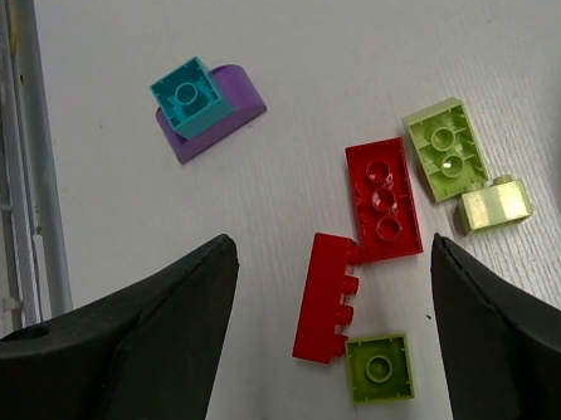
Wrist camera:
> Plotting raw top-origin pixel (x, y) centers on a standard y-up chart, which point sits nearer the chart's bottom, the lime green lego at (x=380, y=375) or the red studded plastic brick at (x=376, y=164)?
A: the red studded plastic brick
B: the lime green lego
A
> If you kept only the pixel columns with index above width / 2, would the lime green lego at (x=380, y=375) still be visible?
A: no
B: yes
B
